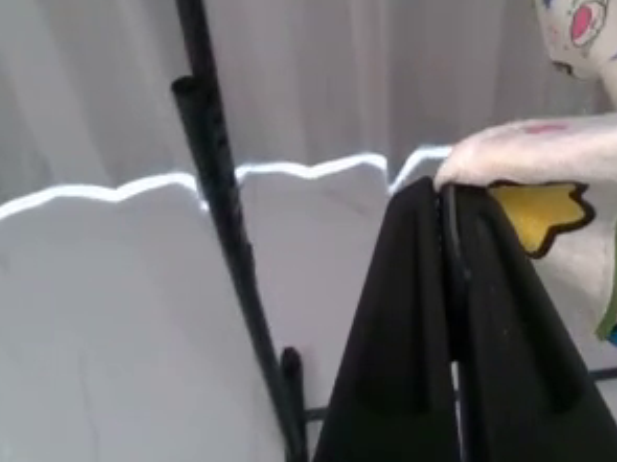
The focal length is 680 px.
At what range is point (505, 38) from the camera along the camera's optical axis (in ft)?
4.412

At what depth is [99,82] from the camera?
1.358 m

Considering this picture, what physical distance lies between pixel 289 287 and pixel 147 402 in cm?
33.7

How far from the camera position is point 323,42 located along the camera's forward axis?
1332mm

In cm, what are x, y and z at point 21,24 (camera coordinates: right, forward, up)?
(-50.6, 126.1, 37.1)

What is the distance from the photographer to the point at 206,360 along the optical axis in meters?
1.262

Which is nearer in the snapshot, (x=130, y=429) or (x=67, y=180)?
(x=130, y=429)

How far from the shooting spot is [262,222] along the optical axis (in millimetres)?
1473

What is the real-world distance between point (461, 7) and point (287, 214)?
1.836ft

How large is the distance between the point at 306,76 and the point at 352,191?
27.7 centimetres

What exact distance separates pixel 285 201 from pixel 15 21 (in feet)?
2.023

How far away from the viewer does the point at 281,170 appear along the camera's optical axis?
1566 millimetres

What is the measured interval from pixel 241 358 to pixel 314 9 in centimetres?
66.3

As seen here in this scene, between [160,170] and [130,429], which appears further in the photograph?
[160,170]

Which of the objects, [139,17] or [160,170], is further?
[160,170]

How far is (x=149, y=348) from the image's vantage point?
4.233ft

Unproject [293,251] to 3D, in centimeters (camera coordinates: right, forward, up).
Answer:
(-2.5, 141.7, -4.3)

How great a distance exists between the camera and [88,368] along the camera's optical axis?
4.181 ft

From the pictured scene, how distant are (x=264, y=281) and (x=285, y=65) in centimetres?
43.4

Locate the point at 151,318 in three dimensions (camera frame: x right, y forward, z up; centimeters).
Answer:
(-29.1, 132.9, -16.7)

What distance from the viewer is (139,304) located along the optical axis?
1.352 m
